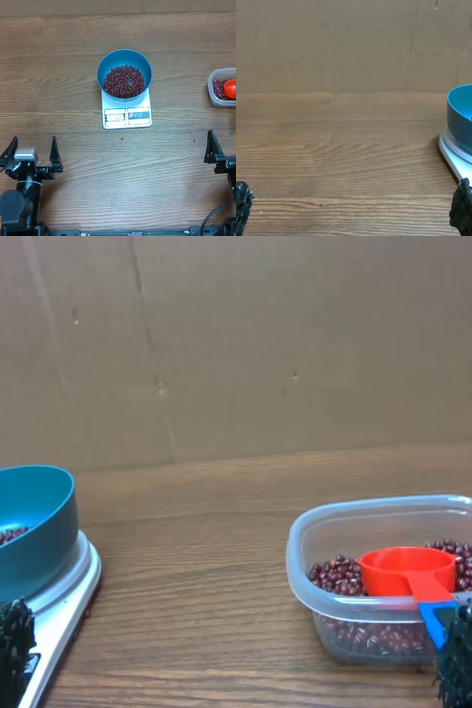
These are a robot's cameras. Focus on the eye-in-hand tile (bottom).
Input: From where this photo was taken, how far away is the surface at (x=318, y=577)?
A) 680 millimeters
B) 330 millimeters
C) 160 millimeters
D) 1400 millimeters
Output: B
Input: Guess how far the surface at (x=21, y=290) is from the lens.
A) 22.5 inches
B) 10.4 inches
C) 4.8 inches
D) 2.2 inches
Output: A
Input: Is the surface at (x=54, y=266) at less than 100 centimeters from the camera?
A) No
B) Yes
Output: B
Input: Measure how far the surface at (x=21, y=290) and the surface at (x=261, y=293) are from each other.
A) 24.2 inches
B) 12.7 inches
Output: B
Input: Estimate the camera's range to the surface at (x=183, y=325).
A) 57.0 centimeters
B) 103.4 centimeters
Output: A
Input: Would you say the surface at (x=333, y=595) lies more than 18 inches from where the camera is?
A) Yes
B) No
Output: B
